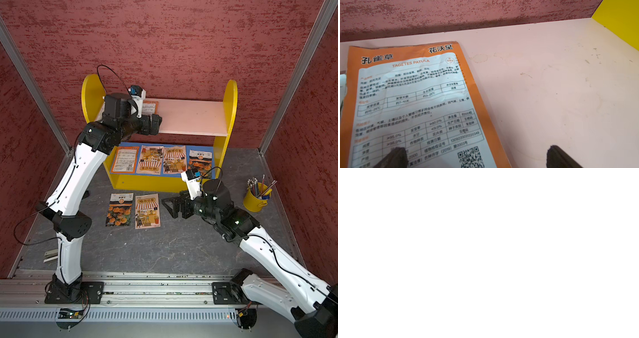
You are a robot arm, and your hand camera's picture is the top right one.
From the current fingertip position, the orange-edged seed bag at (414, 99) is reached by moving 5 centimetres to the left, 1 centimetre up and 4 centimetres forward.
